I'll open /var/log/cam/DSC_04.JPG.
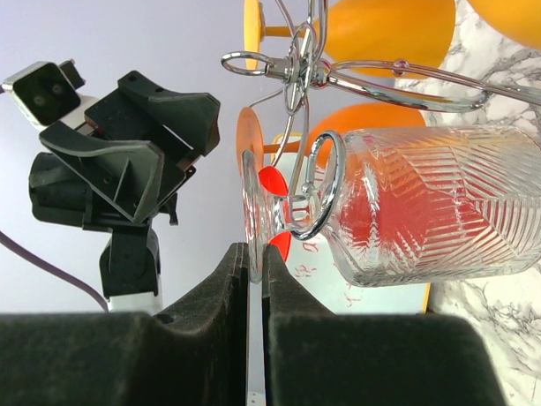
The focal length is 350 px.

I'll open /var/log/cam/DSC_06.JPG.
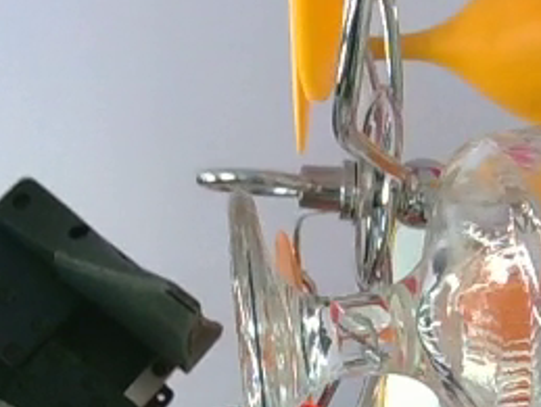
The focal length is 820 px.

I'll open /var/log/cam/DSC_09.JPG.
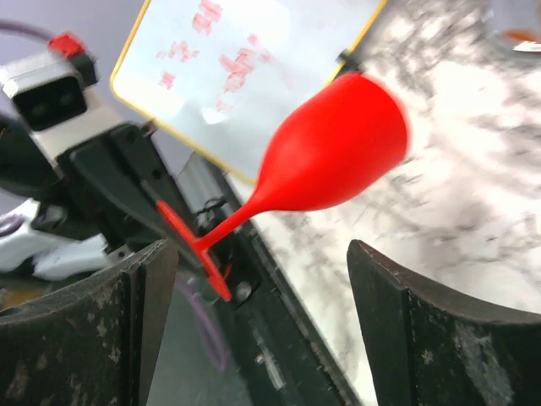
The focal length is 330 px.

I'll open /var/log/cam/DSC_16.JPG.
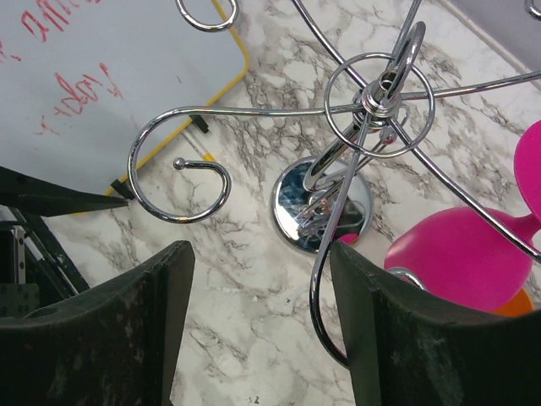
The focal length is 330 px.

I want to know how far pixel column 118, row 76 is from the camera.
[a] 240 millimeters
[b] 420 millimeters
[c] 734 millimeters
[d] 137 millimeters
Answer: [b]
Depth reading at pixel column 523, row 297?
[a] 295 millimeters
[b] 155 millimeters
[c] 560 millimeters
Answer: [a]
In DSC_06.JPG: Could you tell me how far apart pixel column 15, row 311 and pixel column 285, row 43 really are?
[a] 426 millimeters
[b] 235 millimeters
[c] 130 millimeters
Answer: [a]
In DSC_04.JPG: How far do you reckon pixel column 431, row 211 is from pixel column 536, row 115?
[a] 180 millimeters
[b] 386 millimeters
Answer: [b]
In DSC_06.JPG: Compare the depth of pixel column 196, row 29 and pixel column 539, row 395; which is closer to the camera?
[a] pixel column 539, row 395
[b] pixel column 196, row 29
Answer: [a]
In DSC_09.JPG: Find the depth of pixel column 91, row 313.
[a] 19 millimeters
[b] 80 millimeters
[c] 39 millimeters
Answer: [b]
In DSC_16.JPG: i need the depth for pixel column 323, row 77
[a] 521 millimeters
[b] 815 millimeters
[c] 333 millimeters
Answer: [a]
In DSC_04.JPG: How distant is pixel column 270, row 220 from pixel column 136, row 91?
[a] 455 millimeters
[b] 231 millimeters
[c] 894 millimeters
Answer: [b]
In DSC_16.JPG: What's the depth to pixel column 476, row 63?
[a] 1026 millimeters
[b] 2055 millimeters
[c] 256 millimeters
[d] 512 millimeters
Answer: [d]
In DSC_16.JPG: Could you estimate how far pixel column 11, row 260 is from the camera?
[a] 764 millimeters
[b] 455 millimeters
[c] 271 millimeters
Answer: [c]
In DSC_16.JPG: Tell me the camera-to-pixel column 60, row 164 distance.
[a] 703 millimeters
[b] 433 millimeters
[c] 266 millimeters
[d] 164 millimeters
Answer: [b]
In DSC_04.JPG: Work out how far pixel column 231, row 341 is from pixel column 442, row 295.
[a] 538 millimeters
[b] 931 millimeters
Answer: [a]
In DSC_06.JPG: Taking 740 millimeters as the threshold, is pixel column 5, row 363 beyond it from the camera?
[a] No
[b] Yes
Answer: [a]
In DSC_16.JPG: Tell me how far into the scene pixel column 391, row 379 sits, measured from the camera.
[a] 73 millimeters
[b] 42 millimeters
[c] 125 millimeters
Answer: [a]
